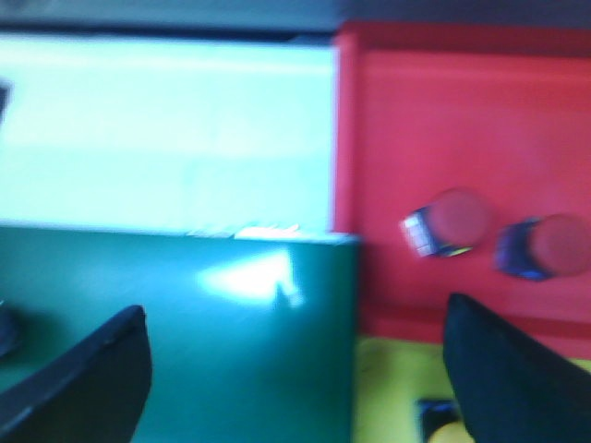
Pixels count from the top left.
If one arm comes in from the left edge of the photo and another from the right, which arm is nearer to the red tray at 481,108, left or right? right
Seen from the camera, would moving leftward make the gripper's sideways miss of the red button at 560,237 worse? yes
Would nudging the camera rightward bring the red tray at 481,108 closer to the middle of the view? yes
